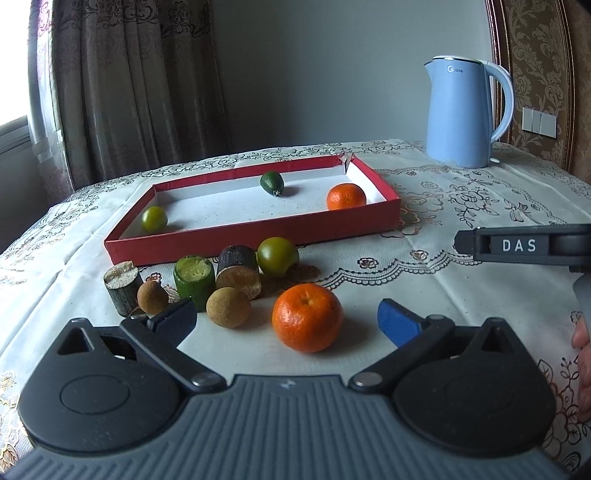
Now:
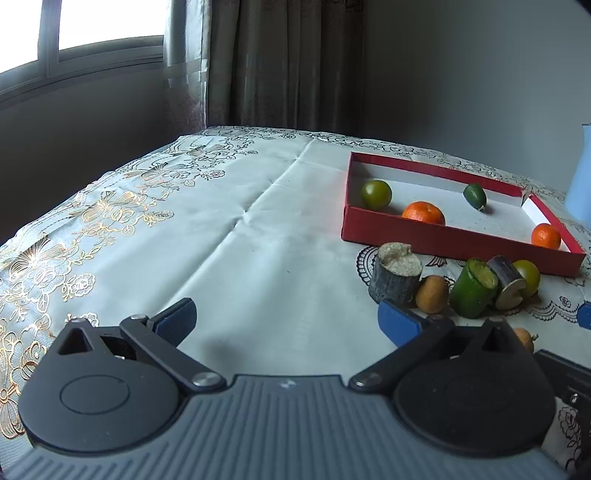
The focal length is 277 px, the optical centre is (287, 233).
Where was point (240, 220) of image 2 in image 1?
[60, 272]
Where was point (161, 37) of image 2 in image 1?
[26, 117]
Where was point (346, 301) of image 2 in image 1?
[98, 316]
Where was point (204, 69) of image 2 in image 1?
[60, 139]
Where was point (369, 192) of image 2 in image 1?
[144, 220]
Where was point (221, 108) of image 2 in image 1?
[82, 170]
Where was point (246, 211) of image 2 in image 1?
[66, 263]
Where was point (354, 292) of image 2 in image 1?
[106, 308]
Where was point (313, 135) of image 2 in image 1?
[152, 173]
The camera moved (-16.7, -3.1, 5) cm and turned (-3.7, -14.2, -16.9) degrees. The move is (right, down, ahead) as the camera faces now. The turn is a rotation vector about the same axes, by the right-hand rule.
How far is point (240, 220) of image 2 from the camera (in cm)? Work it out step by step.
Same point in image 1: (60, 272)
Lens distortion: too large to triangulate
Depth by eye ≈ 26.7 cm
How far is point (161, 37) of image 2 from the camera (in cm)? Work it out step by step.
Same point in image 1: (26, 117)
Lens distortion: too large to triangulate
Depth by eye ≈ 60.9 cm
